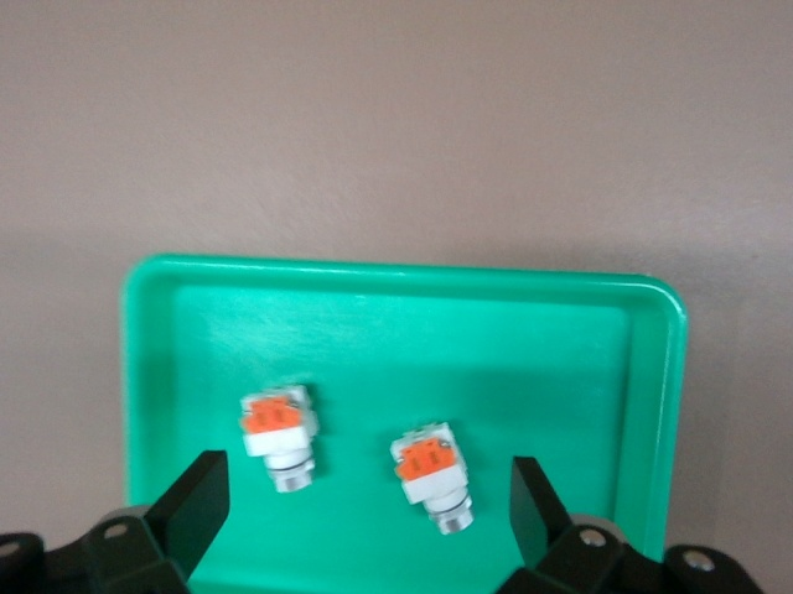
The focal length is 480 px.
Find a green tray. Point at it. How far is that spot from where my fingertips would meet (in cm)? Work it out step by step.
Where the fingertips would meet: at (370, 483), depth ≈ 16.4 cm
Green tray: at (554, 368), depth ≈ 30.3 cm
Ahead = object depth − fingertip depth = 30.3 − 16.4 = 13.9 cm
Right of the fingertips ≈ 10.8 cm
Down from the fingertips ≈ -2.1 cm
Total distance = √(ahead² + right² + down²) = √(13.9² + 10.8² + (-2.1)²) = 17.7 cm
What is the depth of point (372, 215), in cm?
30.0
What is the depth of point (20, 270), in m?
0.320
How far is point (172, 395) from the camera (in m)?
0.323
